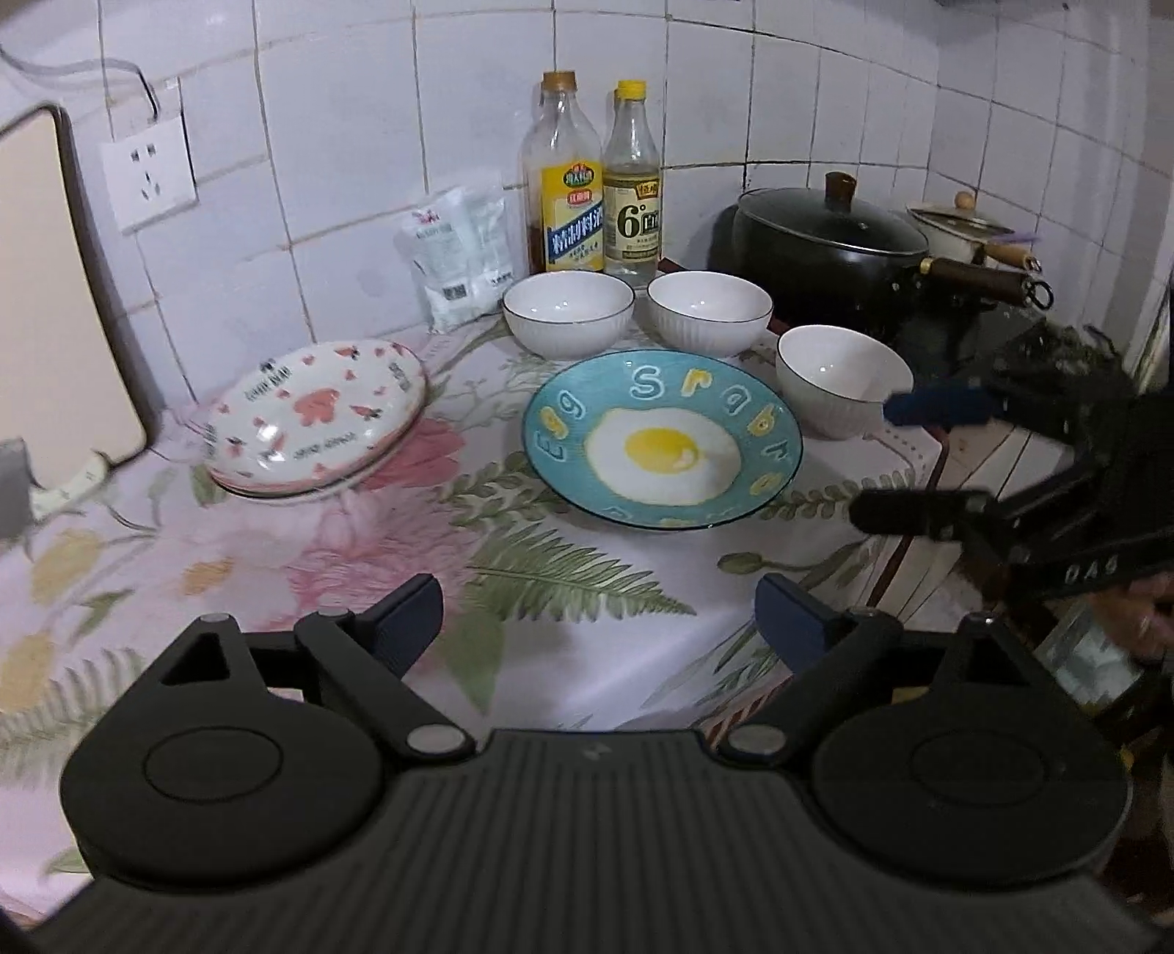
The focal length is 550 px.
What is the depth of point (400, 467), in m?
0.396
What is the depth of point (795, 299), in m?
0.570
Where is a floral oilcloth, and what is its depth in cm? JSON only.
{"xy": [577, 621], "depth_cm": 29.8}
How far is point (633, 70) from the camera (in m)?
0.523
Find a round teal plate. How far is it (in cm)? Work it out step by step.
Location: (646, 439)
Edge pixels: (523, 439), (800, 439)
Span in pixels = 800 - 523 = 277 px
True span ~ 19.5 cm
Depth = focal length * true span / span in pixels = 550 * 19.5 / 277 = 38.7 cm
